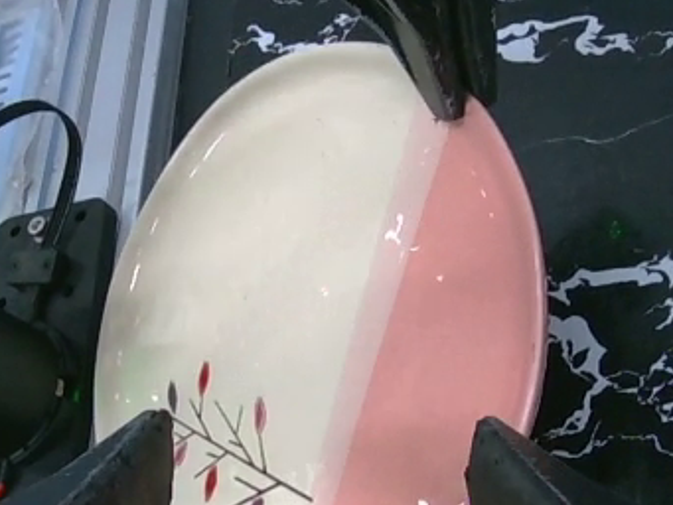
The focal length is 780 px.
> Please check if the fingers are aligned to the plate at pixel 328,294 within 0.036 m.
No.
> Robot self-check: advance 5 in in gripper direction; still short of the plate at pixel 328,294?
No.
